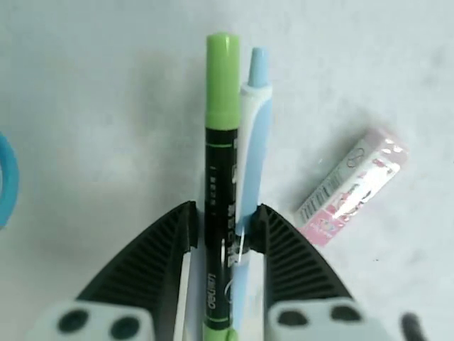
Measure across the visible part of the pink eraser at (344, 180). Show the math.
Physical size ≈ 2.2 cm
Edge pixels: (332, 169), (366, 201)
Size in pixels = √((366 − 332)² + (201 − 169)²) = 47 px
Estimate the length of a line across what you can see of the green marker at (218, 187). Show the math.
Physical size ≈ 1.1 cm
Edge pixels: (205, 187), (235, 187)
Size in pixels = 235 − 205 = 30 px
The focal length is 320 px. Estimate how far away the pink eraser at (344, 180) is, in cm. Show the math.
Depth = focal length × physical size ÷ size in pixels = 320 × 2.2 ÷ 47 = 15.0 cm
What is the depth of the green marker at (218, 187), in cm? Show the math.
Depth = focal length × physical size ÷ size in pixels = 320 × 1.1 ÷ 30 = 11.7 cm
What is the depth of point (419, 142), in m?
0.159
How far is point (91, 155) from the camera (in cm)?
16.8
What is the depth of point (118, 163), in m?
0.169
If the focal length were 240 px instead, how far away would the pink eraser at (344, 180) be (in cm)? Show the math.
Depth = focal length × physical size ÷ size in pixels = 240 × 2.2 ÷ 47 = 11.2 cm
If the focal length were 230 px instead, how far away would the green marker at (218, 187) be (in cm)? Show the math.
Depth = focal length × physical size ÷ size in pixels = 230 × 1.1 ÷ 30 = 8.4 cm
